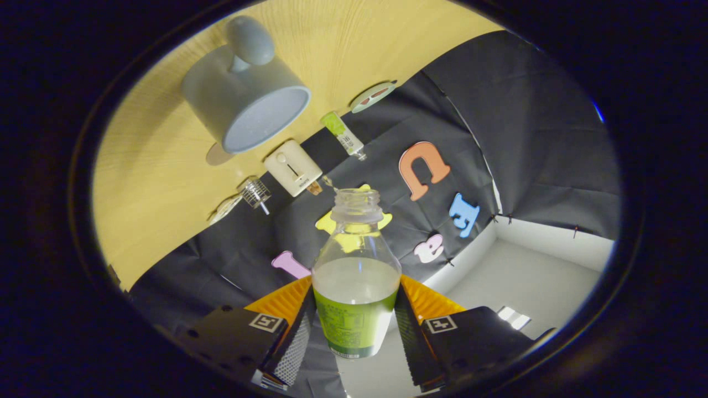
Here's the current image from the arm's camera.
Q: Given the open bottle near (355, 287) and the spot at pixel (458, 132), return the one closer to the camera.
A: the open bottle near (355, 287)
Q: I'd like the distance from the camera to the spot at pixel (473, 91). [millimeters]
A: about 568 mm
Q: how far away is the spot at pixel (482, 203) from the camera in this shot
[millimeters]
A: about 1119 mm
Q: Estimate, in the real 3D scene, the distance from the spot at pixel (395, 116) to the spot at pixel (353, 203). [millimeters]
A: about 806 mm
Q: How far is the spot at pixel (281, 207) from where the picture was taken? [millimeters]
A: about 793 mm
Q: Checking: how far is the spot at pixel (395, 116) from my camera right now? [millimeters]
A: about 743 mm
